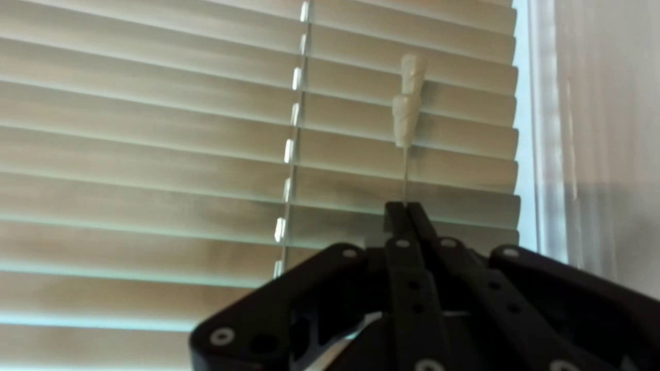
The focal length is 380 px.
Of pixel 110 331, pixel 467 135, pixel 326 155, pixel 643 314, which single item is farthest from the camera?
pixel 467 135

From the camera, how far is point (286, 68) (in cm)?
19.0

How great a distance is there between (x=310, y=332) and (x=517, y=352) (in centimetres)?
5.3

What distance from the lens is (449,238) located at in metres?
0.130

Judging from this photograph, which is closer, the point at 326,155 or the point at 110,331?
the point at 110,331

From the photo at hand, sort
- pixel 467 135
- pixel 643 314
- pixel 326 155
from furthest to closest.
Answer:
pixel 467 135, pixel 326 155, pixel 643 314

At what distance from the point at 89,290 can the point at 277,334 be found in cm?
10.8

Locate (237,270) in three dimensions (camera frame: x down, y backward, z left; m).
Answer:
(0.037, -0.167, 0.042)

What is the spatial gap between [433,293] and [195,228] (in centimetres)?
11.2

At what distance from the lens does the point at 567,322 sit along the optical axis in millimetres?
104

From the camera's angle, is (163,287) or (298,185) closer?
(163,287)

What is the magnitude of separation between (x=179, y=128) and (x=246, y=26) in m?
0.062

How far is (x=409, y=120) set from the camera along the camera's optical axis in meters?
0.188

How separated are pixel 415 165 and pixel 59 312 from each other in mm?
169

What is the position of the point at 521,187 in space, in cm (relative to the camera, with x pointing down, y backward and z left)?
(0.0, -20.8, -10.4)

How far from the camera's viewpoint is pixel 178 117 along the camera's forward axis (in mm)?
174

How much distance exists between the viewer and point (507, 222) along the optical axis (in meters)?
0.201

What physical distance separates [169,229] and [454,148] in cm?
14.7

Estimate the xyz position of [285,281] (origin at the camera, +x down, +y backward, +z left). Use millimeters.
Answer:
(26, -105, 13)

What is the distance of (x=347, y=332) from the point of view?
119 mm

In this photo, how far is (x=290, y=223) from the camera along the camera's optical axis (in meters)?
0.176

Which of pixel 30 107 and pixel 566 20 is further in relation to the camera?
pixel 566 20

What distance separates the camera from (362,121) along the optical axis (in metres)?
0.194
